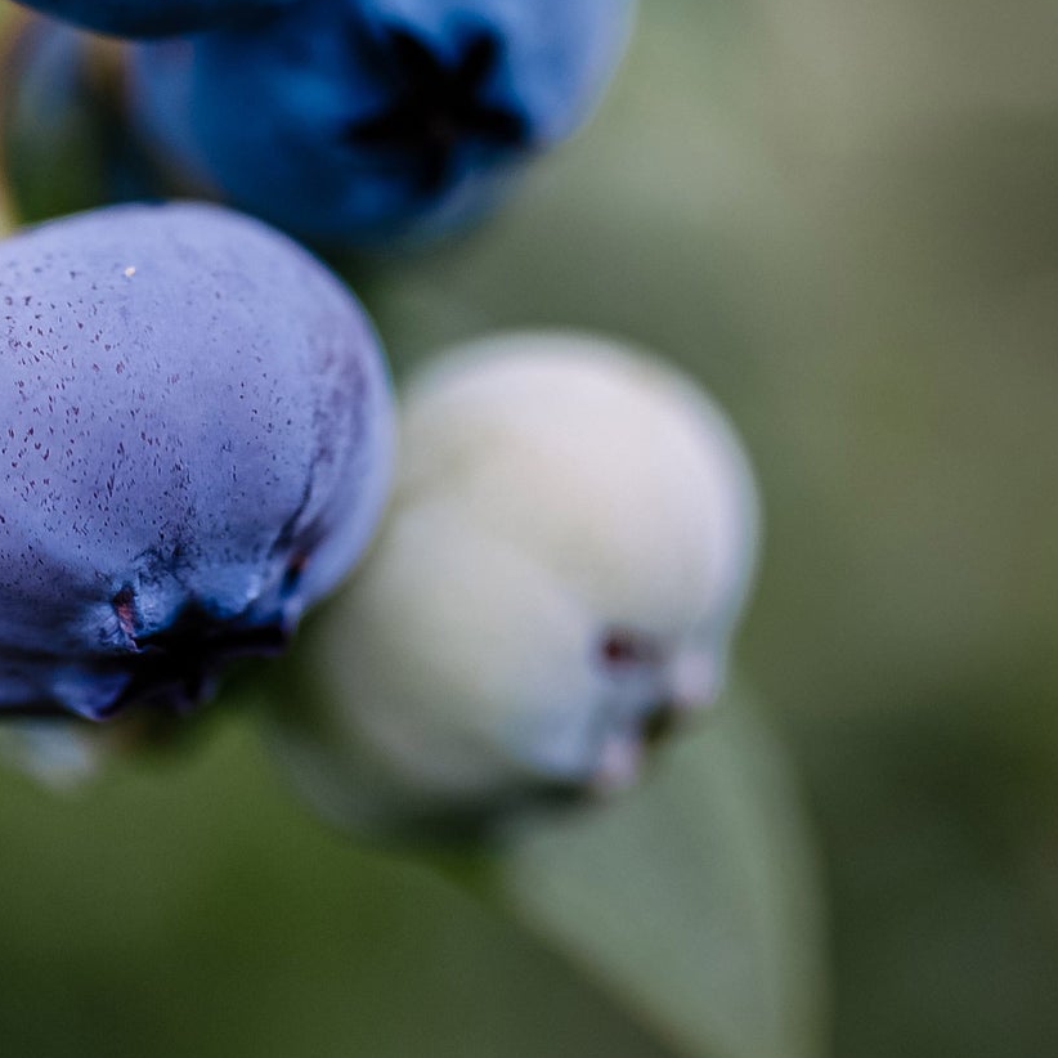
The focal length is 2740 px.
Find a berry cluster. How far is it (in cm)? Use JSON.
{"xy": [249, 85], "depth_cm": 7.9}
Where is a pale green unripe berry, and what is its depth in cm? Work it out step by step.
Pixel: (528, 587)
Endpoints: (367, 821), (676, 376)
Size in pixels = sqrt((676 - 367)^2 + (821 - 376)^2) = 542 px
Real size ≈ 1.6 cm
Depth = focal length * real size / size in pixels = 2740 * 1.6 / 542 = 8.1 cm
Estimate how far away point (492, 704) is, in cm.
8.1
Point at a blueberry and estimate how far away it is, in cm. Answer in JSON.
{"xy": [99, 461], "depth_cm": 6.9}
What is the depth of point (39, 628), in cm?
7.1
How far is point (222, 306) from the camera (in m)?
0.071
